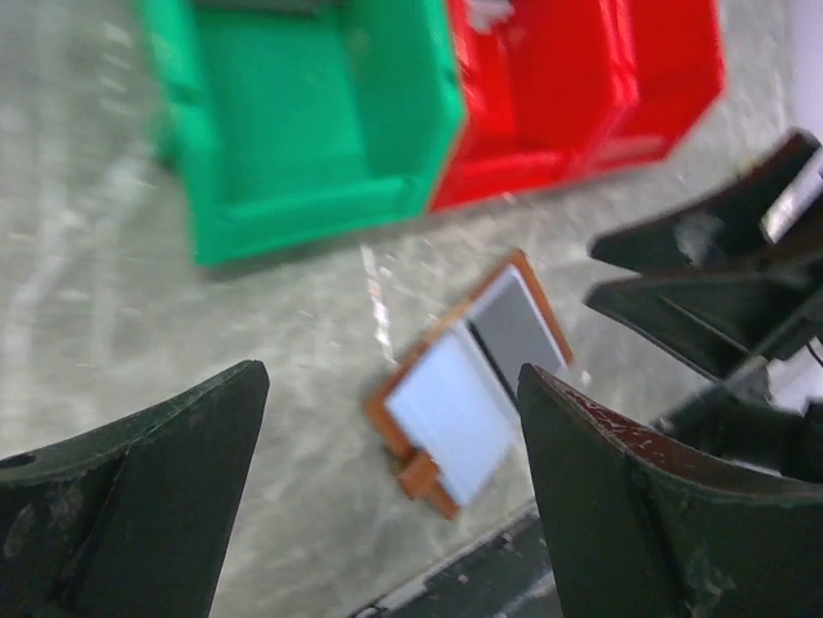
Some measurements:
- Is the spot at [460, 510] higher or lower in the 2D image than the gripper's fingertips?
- lower
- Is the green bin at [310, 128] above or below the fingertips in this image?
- above
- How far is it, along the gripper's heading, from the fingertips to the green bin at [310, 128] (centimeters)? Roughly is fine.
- 16 cm
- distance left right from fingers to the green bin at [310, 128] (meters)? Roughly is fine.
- left: 0.06 m
